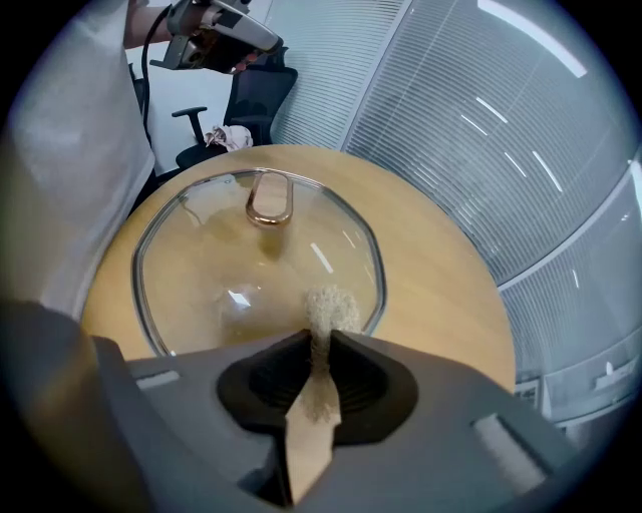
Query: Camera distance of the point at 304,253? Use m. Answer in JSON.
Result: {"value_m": 0.187}
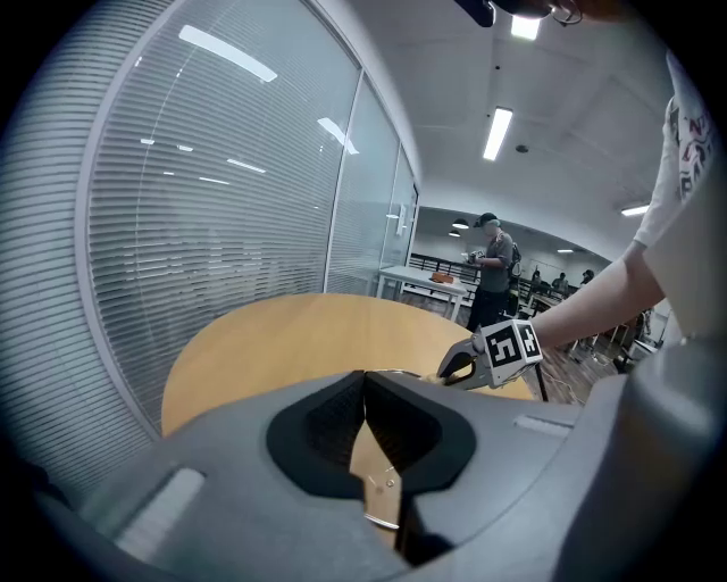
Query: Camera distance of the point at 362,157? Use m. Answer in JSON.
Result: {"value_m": 1.187}
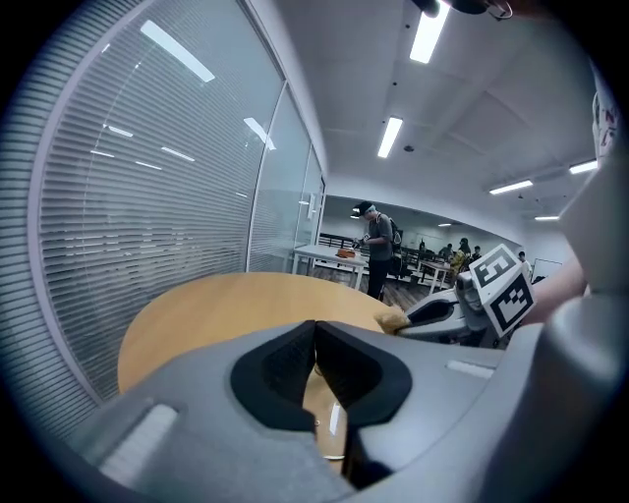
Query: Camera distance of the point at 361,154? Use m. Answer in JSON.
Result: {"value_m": 3.815}
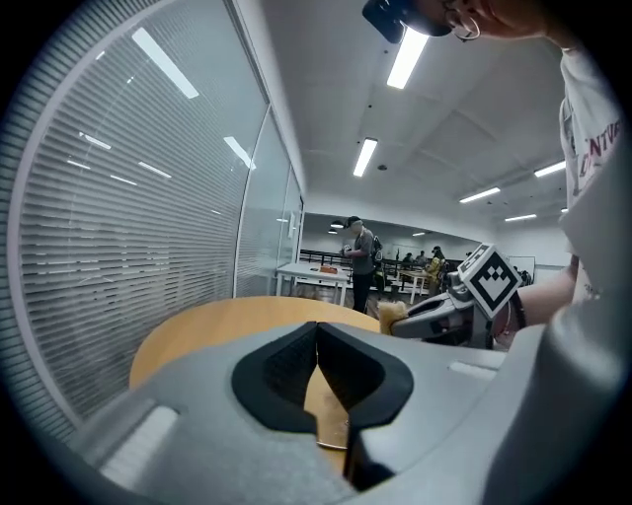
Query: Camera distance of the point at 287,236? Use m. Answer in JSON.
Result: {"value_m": 2.711}
